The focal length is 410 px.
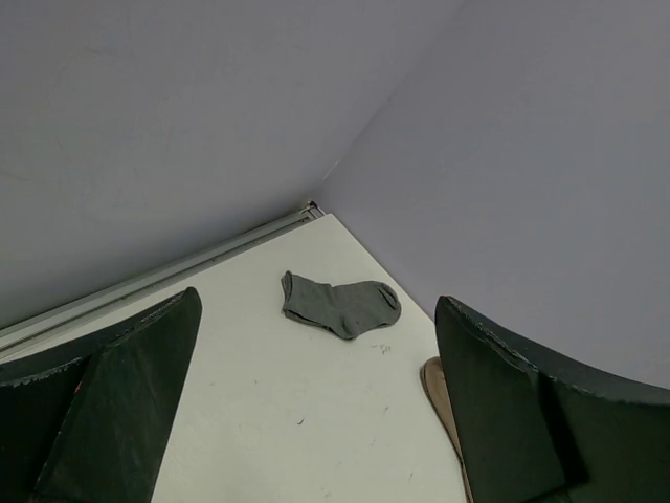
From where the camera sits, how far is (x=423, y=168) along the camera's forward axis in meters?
0.702

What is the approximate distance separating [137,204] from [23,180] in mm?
122

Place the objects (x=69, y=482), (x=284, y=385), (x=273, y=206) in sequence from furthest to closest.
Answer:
(x=273, y=206), (x=284, y=385), (x=69, y=482)

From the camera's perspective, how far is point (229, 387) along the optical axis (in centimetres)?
44.6

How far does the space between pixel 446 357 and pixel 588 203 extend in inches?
22.99

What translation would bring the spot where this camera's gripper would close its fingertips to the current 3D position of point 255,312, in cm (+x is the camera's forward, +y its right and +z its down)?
(38.6, -9.5, 5.9)

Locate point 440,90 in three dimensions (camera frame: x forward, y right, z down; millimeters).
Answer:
(651, 170, -261)

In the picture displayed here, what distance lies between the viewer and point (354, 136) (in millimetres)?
714

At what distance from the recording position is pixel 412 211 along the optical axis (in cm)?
73.5

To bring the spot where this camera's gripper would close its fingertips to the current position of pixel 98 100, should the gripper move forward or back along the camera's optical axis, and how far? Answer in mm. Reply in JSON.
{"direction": "forward", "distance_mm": 114}

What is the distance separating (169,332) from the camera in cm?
12.1

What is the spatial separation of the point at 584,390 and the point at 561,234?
0.645 metres

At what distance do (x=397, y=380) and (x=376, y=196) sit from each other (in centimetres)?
33.2

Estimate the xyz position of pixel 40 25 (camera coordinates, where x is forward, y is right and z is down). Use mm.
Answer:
(204, -147, -115)

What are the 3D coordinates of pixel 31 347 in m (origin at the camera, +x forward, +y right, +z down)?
(0.367, -0.273, 0.084)

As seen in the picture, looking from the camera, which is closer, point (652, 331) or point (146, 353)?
point (146, 353)

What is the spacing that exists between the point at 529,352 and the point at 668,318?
678 mm

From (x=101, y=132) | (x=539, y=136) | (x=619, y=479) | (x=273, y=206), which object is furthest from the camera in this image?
(x=273, y=206)

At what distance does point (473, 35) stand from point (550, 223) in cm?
30.7

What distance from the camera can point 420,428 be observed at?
0.576 meters

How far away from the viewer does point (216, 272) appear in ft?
1.769

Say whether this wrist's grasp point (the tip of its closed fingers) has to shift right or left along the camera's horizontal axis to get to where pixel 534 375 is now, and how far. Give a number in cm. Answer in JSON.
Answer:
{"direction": "right", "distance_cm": 4.5}

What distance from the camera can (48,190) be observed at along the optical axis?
0.292m

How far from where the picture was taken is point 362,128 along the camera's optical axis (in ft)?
2.345

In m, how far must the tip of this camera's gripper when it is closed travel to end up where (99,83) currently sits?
0.215

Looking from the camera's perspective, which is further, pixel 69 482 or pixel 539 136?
pixel 539 136

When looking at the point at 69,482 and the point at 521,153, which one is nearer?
the point at 69,482
